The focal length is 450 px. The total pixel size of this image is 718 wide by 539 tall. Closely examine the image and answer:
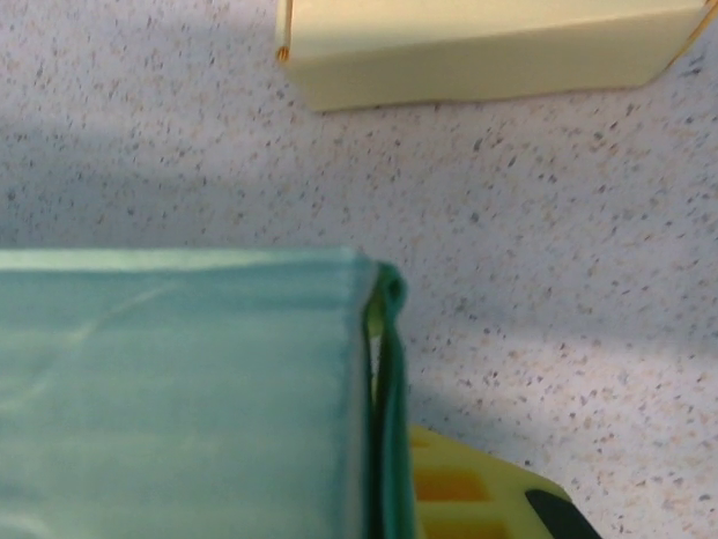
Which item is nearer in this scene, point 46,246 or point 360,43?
point 360,43

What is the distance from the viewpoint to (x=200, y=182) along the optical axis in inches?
8.88

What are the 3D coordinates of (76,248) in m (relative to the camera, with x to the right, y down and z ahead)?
(-0.150, -0.011, 0.240)

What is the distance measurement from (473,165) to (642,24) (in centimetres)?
7.3

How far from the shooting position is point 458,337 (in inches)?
7.37

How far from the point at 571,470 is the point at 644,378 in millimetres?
44

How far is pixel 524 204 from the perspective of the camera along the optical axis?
0.614 ft

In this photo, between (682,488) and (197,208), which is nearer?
(682,488)

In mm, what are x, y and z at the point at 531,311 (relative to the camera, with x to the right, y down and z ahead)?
(69, 17, 182)

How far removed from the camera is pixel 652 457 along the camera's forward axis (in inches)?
6.50

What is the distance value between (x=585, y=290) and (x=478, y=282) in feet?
0.14

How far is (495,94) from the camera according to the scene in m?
0.19

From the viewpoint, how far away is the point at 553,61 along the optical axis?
168 mm

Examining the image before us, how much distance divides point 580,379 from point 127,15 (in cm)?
29.2

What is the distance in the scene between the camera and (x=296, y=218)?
21.1 cm

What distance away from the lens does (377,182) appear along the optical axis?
0.20 metres

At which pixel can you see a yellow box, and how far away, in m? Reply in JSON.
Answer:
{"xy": [485, 43], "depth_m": 0.161}

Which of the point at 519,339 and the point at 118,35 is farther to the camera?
the point at 118,35
